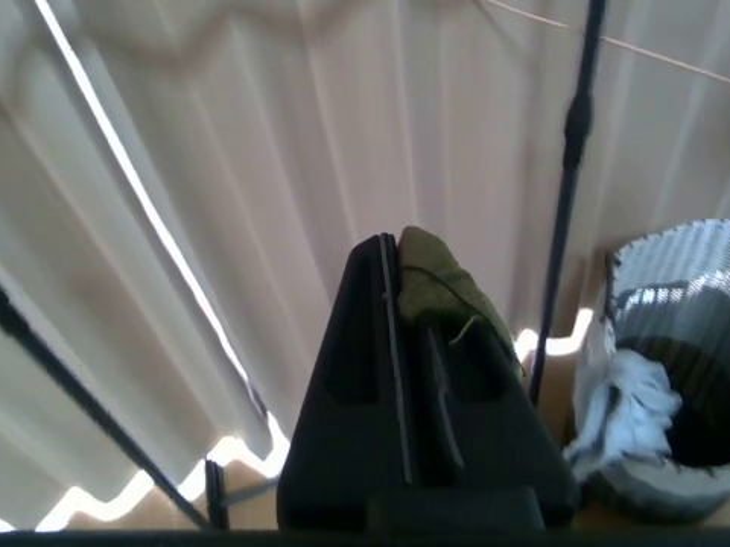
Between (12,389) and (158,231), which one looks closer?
(158,231)

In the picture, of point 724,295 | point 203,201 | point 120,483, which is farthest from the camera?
point 120,483

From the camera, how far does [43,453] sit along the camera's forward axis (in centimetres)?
103.0

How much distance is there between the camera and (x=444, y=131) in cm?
82.8

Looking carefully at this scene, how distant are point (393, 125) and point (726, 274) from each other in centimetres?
74.3

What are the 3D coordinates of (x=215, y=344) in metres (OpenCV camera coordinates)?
(-0.278, 0.130, 0.929)

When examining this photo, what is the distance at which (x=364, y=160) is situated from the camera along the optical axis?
80.1 centimetres

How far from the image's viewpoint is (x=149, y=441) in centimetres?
105.4

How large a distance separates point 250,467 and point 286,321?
439 mm

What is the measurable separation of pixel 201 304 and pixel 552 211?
0.687 m

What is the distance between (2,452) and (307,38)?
101.9 centimetres

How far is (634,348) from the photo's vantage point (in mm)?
1120

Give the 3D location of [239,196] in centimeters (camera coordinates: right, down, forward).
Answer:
(-19.9, -12.3, 79.2)

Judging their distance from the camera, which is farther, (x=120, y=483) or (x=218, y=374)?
(x=120, y=483)

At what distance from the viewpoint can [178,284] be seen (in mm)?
811

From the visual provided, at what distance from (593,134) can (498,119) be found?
0.202 metres

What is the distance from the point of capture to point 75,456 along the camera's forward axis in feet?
3.429

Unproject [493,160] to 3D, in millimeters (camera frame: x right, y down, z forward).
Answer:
(222, -198, 876)

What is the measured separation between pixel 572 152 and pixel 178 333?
2.341ft

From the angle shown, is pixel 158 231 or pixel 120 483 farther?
pixel 120 483

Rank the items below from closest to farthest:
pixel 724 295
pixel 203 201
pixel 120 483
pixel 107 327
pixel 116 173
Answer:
1. pixel 116 173
2. pixel 203 201
3. pixel 107 327
4. pixel 724 295
5. pixel 120 483

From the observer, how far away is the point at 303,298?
94.2cm

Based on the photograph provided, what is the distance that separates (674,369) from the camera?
43.93 inches
